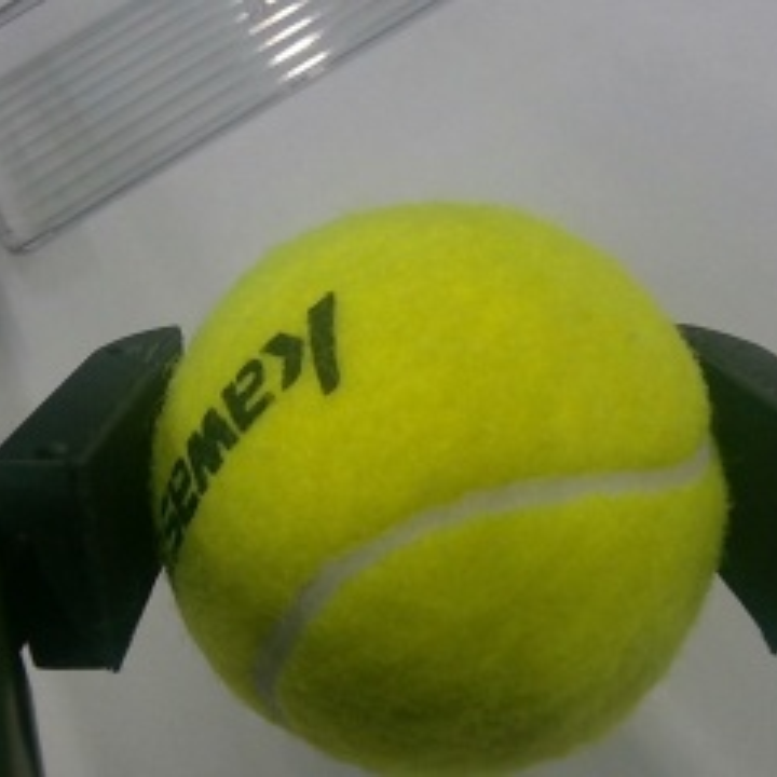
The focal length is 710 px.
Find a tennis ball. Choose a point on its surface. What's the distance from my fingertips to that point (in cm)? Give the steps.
Where the fingertips would meet: at (426, 429), depth ≈ 11.2 cm
Tennis ball: at (441, 487), depth ≈ 6.2 cm
Forward = object depth − fingertip depth = 6.2 − 11.2 = -5.0 cm
Right of the fingertips ≈ -0.3 cm
Down from the fingertips ≈ 0.2 cm
Total distance = √(forward² + right² + down²) = √((-5.0)² + (-0.3)² + 0.2²) = 5.0 cm
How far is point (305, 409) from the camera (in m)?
0.065
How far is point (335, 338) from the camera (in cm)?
6.7
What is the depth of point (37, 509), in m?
0.071
